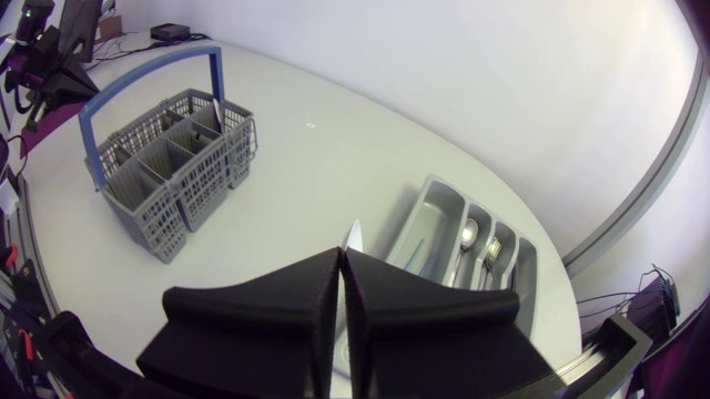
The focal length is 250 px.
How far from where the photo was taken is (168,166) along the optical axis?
0.938 feet

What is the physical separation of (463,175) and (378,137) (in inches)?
9.18

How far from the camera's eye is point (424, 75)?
631 millimetres

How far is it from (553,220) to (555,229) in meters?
0.050

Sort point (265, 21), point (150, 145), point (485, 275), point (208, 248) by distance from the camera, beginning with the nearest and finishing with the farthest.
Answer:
point (150, 145) < point (208, 248) < point (485, 275) < point (265, 21)

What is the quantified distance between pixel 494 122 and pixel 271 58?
772mm

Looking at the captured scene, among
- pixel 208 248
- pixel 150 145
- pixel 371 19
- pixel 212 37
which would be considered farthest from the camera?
pixel 212 37

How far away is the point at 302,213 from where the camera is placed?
38.5 centimetres

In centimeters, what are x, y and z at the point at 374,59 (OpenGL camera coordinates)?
(8.6, 37.4, -66.8)

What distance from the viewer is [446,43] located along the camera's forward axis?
1.809ft

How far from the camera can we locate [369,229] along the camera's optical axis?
1.299ft

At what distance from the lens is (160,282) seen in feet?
0.797

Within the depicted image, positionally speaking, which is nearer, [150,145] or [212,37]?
[150,145]

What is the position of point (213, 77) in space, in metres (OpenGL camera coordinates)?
(-0.187, 0.157, -0.299)

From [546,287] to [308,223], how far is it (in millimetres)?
532

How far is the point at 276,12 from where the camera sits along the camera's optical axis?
2.283 feet

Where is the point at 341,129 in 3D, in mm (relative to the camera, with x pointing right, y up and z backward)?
(-9, 134, -574)

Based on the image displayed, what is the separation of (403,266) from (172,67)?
884 mm

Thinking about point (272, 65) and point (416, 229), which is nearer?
point (416, 229)

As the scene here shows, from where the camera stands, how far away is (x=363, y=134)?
0.583m

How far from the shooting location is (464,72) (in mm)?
572

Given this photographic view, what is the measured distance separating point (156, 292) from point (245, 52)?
869 mm

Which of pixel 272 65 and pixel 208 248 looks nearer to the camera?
pixel 208 248
